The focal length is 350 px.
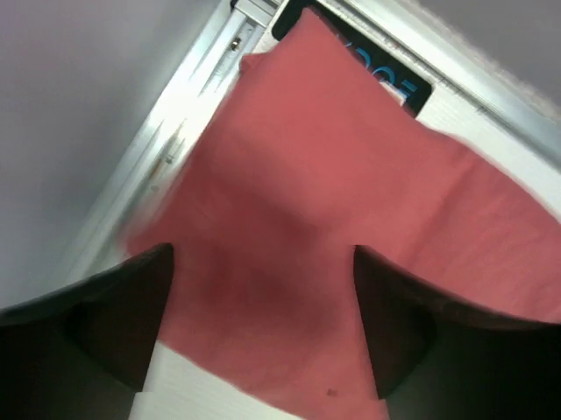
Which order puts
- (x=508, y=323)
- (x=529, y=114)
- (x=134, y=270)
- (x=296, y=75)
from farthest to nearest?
(x=529, y=114) → (x=296, y=75) → (x=134, y=270) → (x=508, y=323)

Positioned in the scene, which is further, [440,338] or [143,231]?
[143,231]

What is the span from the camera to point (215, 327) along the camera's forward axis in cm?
22.6

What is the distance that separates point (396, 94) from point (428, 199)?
7.3 cm

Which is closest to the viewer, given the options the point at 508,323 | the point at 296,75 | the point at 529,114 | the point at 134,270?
the point at 508,323

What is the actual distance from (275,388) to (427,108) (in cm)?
21.5

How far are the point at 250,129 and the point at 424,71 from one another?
0.407 feet

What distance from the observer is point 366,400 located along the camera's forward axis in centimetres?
23.4

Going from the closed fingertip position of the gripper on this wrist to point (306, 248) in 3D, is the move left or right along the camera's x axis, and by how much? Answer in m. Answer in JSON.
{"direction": "right", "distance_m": 0.026}

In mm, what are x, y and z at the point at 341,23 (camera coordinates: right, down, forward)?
(44, -123, 220)

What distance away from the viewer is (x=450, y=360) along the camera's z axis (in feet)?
0.20

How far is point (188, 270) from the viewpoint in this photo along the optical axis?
0.730 feet

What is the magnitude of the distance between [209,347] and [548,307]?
0.791 ft

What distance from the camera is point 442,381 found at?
0.07m

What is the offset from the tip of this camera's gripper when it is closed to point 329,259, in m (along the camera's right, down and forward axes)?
(0.042, 0.014, 0.077)

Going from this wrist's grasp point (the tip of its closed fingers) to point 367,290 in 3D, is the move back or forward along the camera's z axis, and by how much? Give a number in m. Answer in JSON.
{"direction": "back", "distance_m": 0.034}

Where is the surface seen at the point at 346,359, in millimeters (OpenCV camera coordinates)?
(49, 98, 230)

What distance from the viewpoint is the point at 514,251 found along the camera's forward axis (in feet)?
0.79

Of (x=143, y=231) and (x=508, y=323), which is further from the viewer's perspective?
(x=143, y=231)

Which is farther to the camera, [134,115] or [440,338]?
[134,115]

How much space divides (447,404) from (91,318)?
8.0cm

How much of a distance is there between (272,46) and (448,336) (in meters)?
0.20

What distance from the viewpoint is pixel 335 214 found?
0.728 feet

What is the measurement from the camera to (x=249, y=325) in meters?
0.23

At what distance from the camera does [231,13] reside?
218mm

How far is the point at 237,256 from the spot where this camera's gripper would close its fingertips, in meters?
0.08

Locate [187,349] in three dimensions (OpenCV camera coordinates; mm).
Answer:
(-56, 89, 223)
